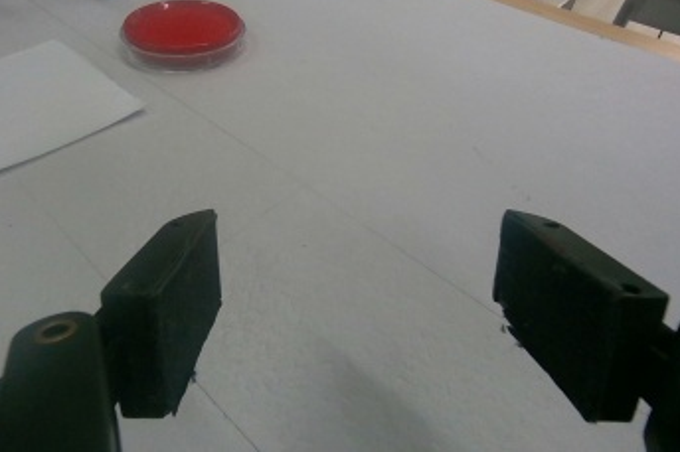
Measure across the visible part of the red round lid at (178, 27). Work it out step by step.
Physical size ~ 7.6 cm
Opposite edges: (123, 27), (244, 27)
Size in the image = 244 - 123 = 121 px
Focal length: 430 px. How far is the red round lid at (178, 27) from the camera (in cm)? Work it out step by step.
Depth = focal length * physical size / size in the image = 430 * 7.6 / 121 = 27.0 cm
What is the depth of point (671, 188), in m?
0.219
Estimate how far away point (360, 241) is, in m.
0.181
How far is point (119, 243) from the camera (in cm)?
17.3
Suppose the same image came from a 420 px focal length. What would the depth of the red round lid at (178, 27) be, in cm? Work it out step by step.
Depth = focal length * physical size / size in the image = 420 * 7.6 / 121 = 26.4 cm
